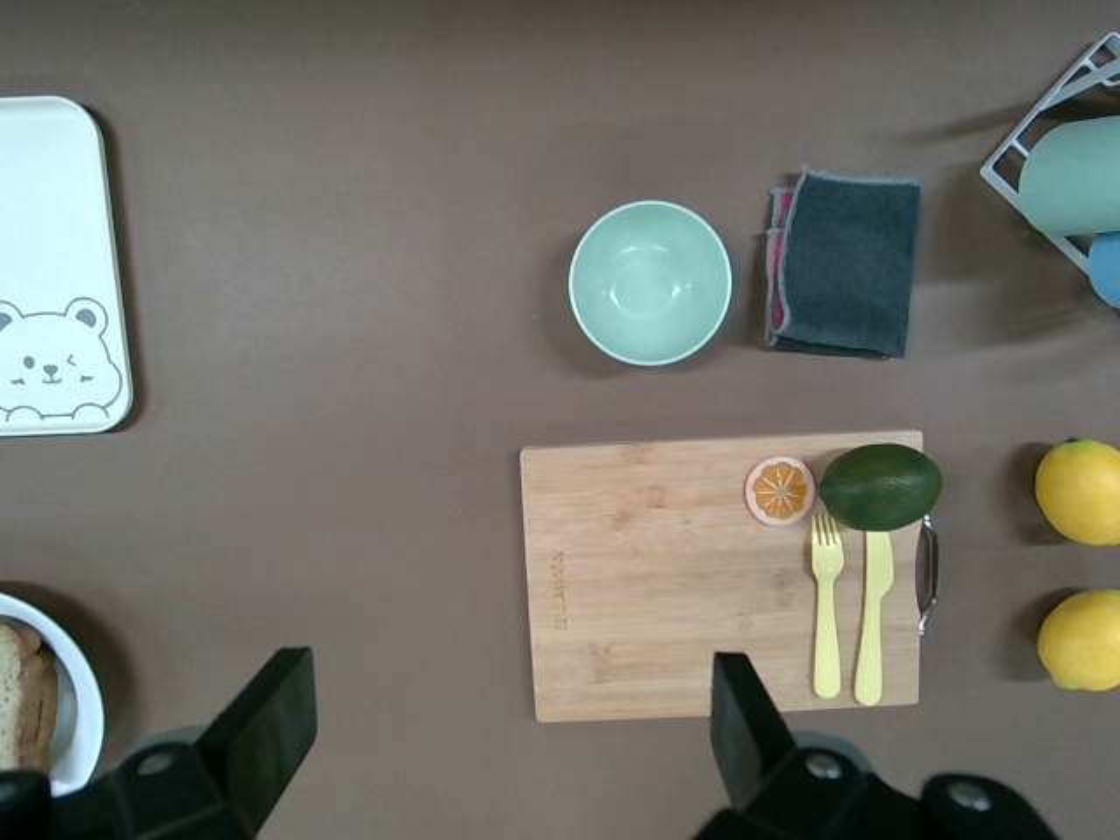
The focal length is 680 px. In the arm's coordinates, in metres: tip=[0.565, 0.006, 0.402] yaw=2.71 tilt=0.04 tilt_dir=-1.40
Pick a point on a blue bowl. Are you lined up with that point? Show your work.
Blue bowl: pixel (651, 266)
Where the gripper would land: (557, 456)
Offset right in the picture ~ 0.077 m
Offset up in the picture ~ 0.151 m
Picture right, in the arm's axes = (cos(yaw), sin(yaw)) = (cos(2.71), sin(2.71)) = (-0.908, 0.418)
Picture up, in the arm's axes = (-sin(yaw), cos(yaw)) = (-0.418, -0.908)
Move = offset right * picture right + offset up * picture up = 0.077 * (-0.908, 0.418) + 0.151 * (-0.418, -0.908) = (-0.133, -0.105) m
New position = tip + move = (0.565, 0.006) + (-0.133, -0.105) = (0.432, -0.099) m
Length of the move = sqrt((-0.133)**2 + (-0.105)**2) = 0.169 m
Lined up (within 0.02 m)? 0.169 >= 0.02, so no
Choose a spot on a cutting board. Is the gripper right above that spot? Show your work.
Cutting board: pixel (655, 573)
Where the gripper would land: (557, 456)
Offset right in the picture ~ 0.080 m
Offset up in the picture ~ -0.100 m
Picture right, in the arm's axes = (cos(yaw), sin(yaw)) = (cos(2.71), sin(2.71)) = (-0.908, 0.418)
Picture up, in the arm's axes = (-sin(yaw), cos(yaw)) = (-0.418, -0.908)
Move = offset right * picture right + offset up * picture up = 0.080 * (-0.908, 0.418) + (-0.100) * (-0.418, -0.908) = (-0.031, 0.124) m
New position = tip + move = (0.565, 0.006) + (-0.031, 0.124) = (0.534, 0.130) m
Length of the move = sqrt((-0.031)**2 + 0.124**2) = 0.128 m
Lined up (within 0.02 m)? 0.128 >= 0.02, so no
